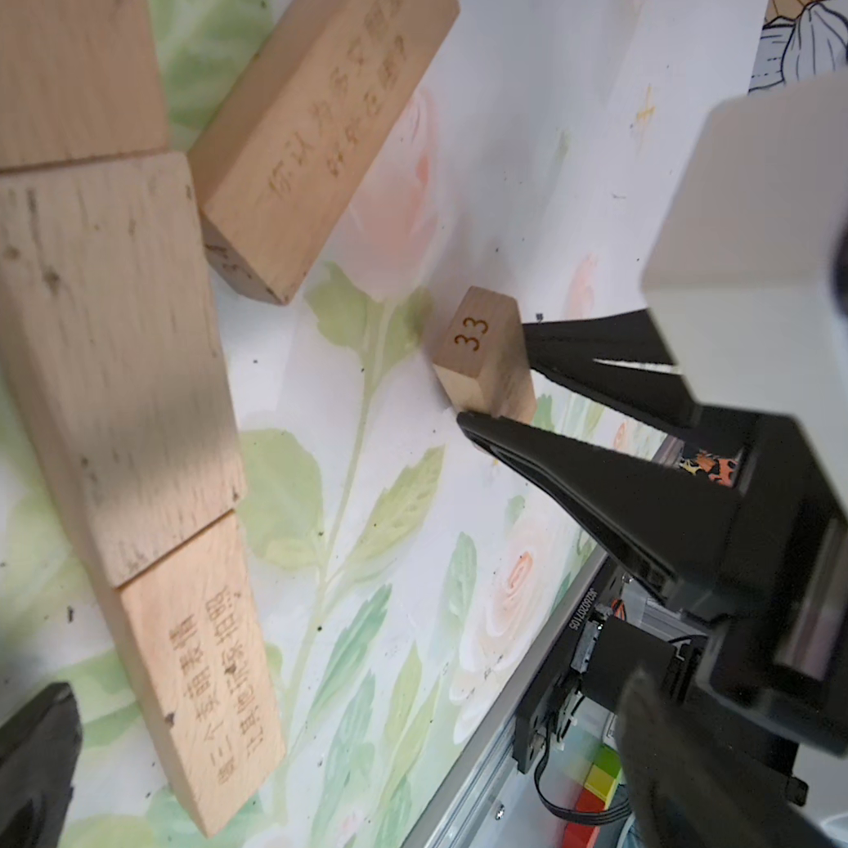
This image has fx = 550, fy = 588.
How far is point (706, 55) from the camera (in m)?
0.317
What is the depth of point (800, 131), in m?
0.063
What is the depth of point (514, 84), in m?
0.169
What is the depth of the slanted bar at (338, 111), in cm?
10.2
